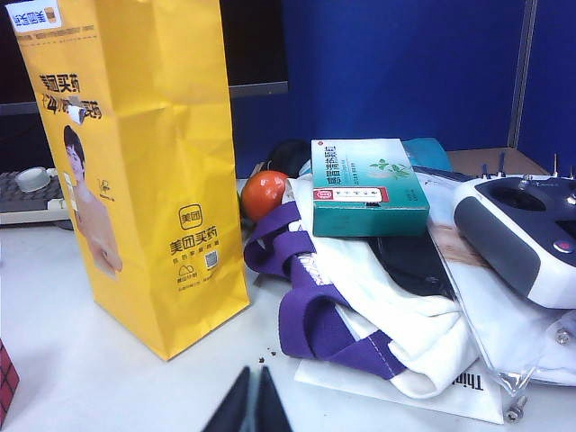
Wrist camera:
The depth of the cube near (4, 382) is 32.0 centimetres.
The purple-white cloth bag near (333, 298) appears at a camera distance of 32.1 centimetres.
Of pixel (95, 103) and pixel (510, 226), the camera is farther from pixel (510, 226).
The distance from the camera to pixel (435, 360) is 28.1 centimetres.
The range from the camera to pixel (108, 355) is 36.8 centimetres.
Straight-line distance, the cube near (4, 382) to pixel (359, 351): 27.8 centimetres.
The estimated depth of pixel (364, 319) from the camera is 31.3 centimetres.
